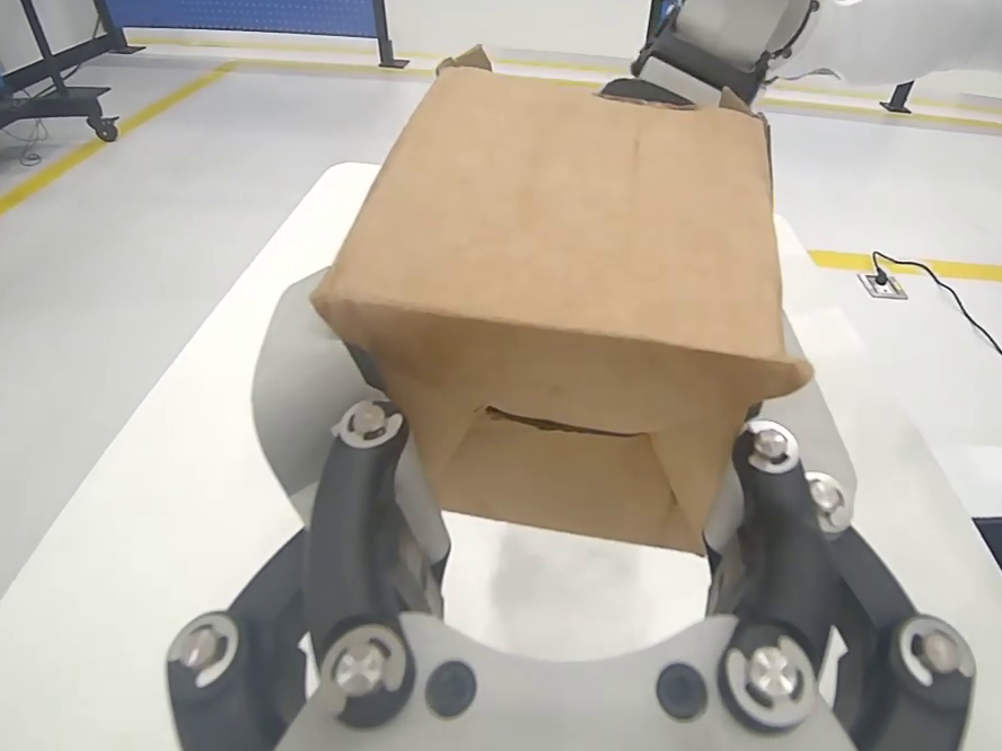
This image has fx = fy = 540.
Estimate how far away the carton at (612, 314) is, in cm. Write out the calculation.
Physical span ~ 7.6 cm
Edge pixels: (332, 267), (786, 344)
Span in pixels = sqrt((786 - 332)**2 + (344 - 267)**2) = 460 px
Depth = focal length * physical span / span in pixels = 540 * 7.6 / 460 = 8.9 cm
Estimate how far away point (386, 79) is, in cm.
275.6
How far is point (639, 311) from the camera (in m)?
0.087
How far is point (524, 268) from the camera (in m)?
0.090
